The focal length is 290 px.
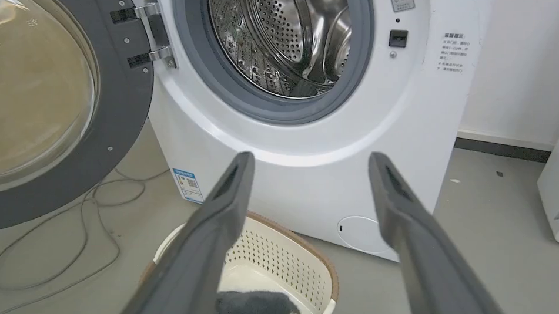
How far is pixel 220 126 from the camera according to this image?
604 millimetres

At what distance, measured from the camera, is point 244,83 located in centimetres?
58.9

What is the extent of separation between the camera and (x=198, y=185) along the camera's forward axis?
0.744 m

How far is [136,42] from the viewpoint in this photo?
49.4 cm

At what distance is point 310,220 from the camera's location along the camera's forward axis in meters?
0.632

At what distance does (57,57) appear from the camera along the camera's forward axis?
0.432 meters

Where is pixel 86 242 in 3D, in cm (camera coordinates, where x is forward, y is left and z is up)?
(78.2, 49.3, -21.9)

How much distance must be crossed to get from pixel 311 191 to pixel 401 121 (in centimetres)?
23.9

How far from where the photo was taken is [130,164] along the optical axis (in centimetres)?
103.6

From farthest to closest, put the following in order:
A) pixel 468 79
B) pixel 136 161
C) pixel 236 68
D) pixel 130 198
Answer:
pixel 136 161 > pixel 130 198 > pixel 236 68 > pixel 468 79

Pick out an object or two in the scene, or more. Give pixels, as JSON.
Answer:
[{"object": "thin grey cable", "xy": [49, 252]}]

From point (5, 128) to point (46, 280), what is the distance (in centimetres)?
44.6

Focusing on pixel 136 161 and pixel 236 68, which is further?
pixel 136 161

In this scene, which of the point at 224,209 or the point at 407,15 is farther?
the point at 407,15

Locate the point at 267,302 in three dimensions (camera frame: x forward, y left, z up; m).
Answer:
(0.462, 0.019, -0.227)

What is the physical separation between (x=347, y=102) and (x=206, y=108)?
29.3 centimetres

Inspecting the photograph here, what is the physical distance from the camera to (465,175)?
2.641 feet

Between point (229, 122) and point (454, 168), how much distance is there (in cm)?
68.0
